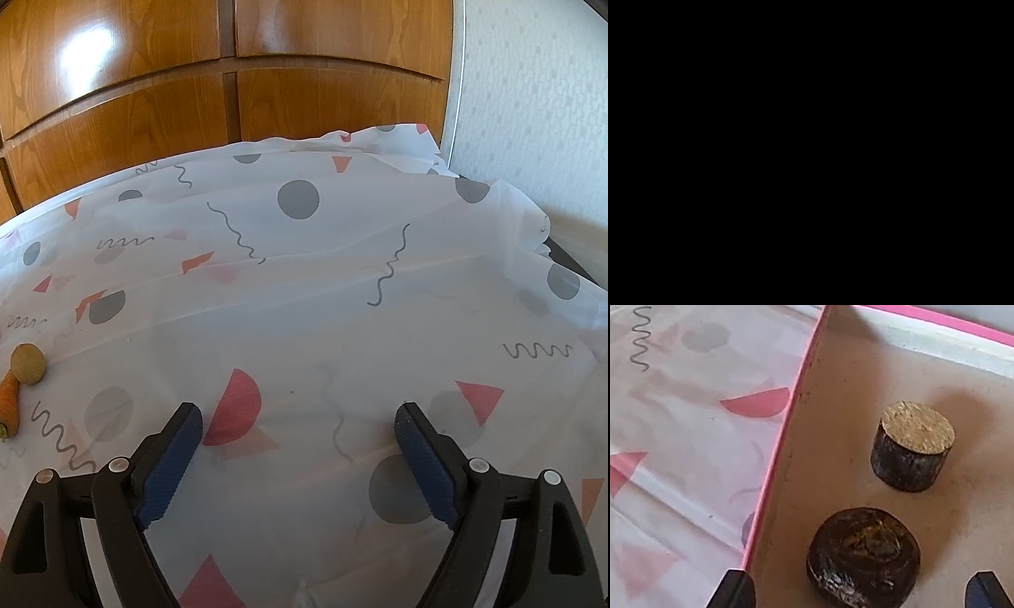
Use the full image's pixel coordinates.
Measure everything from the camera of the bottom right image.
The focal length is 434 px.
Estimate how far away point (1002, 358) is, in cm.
27.2
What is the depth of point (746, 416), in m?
0.211
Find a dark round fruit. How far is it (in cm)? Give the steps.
Position in the image: (864, 562)
Endpoints: (818, 530), (911, 592)
Apparent span = sqrt((911 - 818)^2 + (592 - 530)^2) = 112 px
Physical span ≈ 4.0 cm
Depth = focal length * physical span / apparent span = 434 * 4.0 / 112 = 15.5 cm
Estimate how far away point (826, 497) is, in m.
0.189
